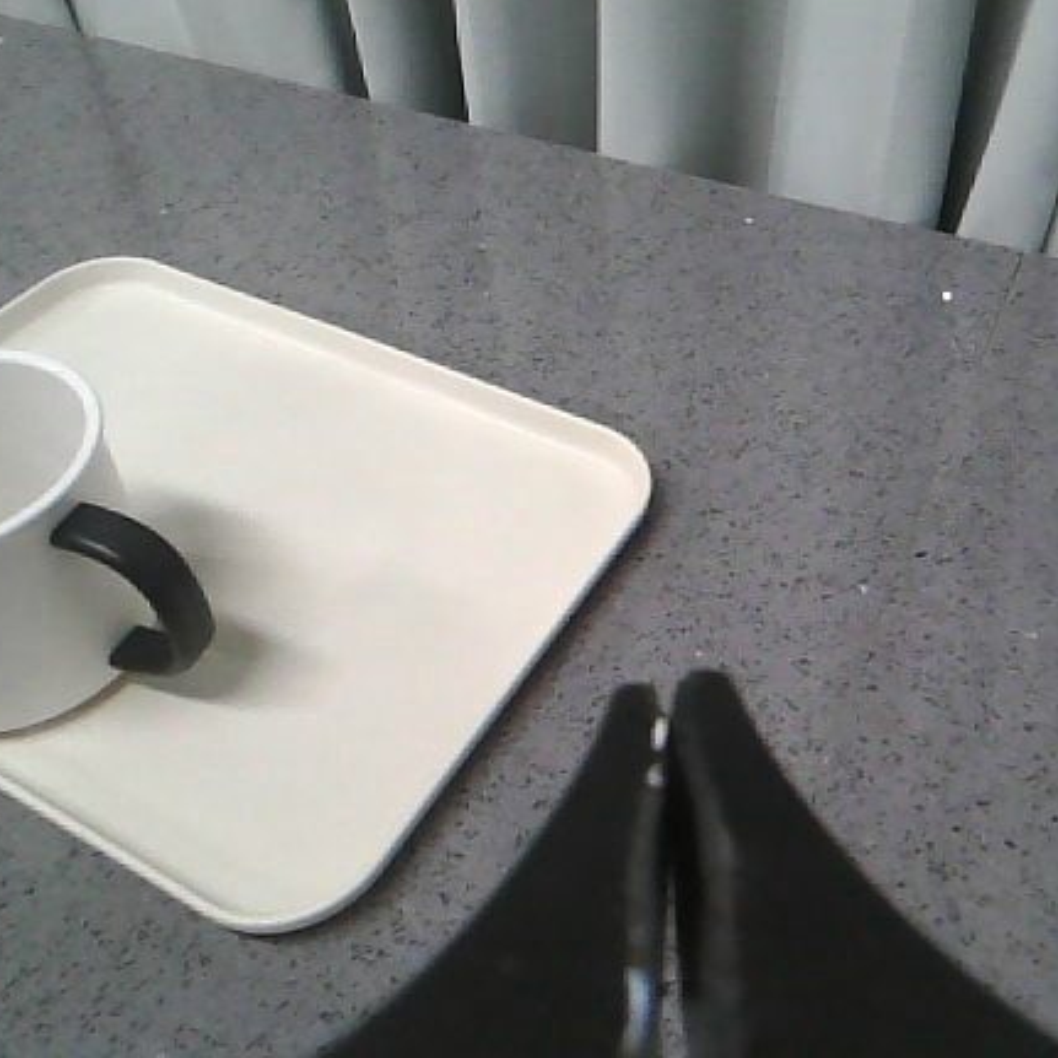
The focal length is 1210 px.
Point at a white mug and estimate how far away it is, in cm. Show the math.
Position in the image: (8, 622)
Edge pixels: (49, 359), (49, 718)
Size in pixels = 718 - 359 = 359 px
True size ≈ 11.2 cm
Depth = focal length * true size / size in pixels = 1210 * 11.2 / 359 = 37.7 cm
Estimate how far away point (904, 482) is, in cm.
47.5
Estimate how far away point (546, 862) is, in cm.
8.1
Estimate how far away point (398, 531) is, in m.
0.451
